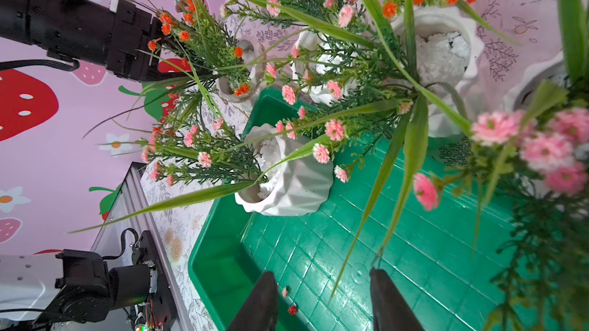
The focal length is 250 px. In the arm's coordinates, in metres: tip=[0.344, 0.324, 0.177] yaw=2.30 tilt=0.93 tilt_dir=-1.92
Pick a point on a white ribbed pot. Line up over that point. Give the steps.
White ribbed pot: at (293, 186)
Spot straight below the gripper: (418, 259)
Gap right in the picture: about -0.096 m
Gap up in the picture: about 0.060 m
Picture right, in the arm's axes = (cos(yaw), sin(yaw)) = (cos(2.30), sin(2.30)) = (-0.666, 0.746)
Picture up, in the arm's axes = (-sin(yaw), cos(yaw)) = (-0.746, -0.666)
Move = gap right * picture right + gap up * picture up = -0.096 * (-0.666, 0.746) + 0.060 * (-0.746, -0.666) = (0.019, -0.112) m
New position = tip + move = (0.344, 0.324) + (0.019, -0.112) = (0.363, 0.212) m
Length of the move = sqrt(0.019^2 + (-0.112)^2) = 0.114 m
Lined up already (within 0.02 m)? 0.114 >= 0.02, so no
